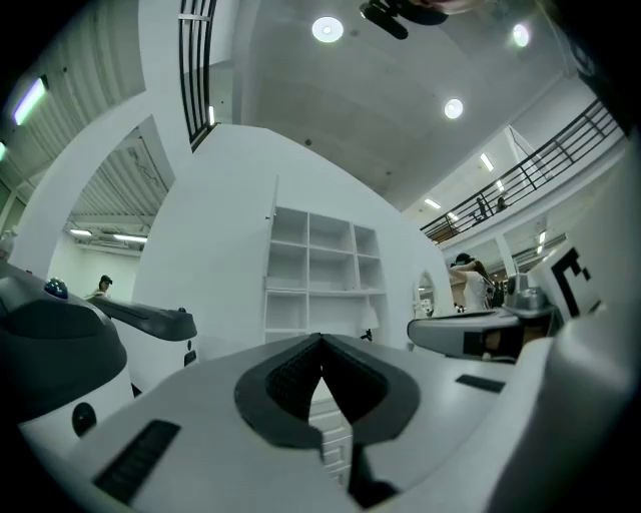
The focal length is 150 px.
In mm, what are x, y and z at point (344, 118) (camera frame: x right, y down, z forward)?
(770, -4340, 3694)

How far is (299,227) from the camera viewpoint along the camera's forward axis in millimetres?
1422

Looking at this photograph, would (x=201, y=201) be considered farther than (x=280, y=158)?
No

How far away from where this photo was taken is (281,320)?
110.3 cm

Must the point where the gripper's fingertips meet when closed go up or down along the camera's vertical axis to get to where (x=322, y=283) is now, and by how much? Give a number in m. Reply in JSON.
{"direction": "down", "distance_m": 0.169}

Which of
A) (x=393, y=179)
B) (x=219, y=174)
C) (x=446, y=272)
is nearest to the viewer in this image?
(x=219, y=174)

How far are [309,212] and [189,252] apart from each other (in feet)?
3.46

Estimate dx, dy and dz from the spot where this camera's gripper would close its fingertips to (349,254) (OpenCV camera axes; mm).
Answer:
(243, -78, 1152)

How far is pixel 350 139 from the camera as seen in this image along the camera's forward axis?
14.221 ft

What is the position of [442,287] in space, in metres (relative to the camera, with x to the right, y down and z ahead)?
(2.057, 0.488, 2.107)

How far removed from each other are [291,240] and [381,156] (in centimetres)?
562.6

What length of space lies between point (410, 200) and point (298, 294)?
19.836ft

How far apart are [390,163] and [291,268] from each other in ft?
20.02

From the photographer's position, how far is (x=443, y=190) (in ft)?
14.90

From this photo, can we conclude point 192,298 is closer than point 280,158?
Yes

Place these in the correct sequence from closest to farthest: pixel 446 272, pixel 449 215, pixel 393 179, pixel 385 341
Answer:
pixel 385 341 < pixel 446 272 < pixel 449 215 < pixel 393 179

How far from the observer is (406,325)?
1.53 metres

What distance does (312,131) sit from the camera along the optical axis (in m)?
4.09

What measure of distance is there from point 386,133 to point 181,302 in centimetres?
639.3

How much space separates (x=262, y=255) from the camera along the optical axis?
48.64 inches

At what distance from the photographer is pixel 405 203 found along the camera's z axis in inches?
209.40

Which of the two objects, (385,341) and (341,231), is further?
(341,231)

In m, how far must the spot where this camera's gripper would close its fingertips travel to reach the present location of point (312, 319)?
1.17

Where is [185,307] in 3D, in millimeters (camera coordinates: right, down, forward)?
(-994, 367, 883)

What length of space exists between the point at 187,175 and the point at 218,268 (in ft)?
3.82

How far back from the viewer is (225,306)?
3.281 feet

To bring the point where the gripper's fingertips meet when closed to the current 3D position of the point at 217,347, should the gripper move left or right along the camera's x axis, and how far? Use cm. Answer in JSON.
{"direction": "left", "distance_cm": 73.6}
